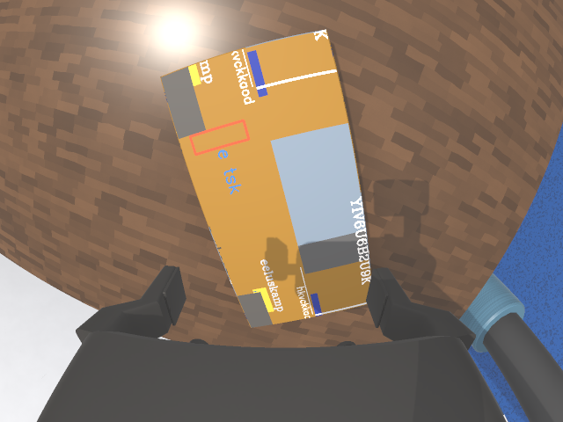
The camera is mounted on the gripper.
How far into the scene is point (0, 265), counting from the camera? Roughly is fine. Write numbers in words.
Four hundred eighty-five millimetres

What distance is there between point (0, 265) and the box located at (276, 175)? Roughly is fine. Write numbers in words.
Eight hundred fifty-nine millimetres

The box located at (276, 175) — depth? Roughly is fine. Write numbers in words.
One hundred eighty-eight millimetres

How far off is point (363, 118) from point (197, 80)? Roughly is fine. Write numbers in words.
One hundred twenty-one millimetres

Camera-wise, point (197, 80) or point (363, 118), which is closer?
Point (197, 80)

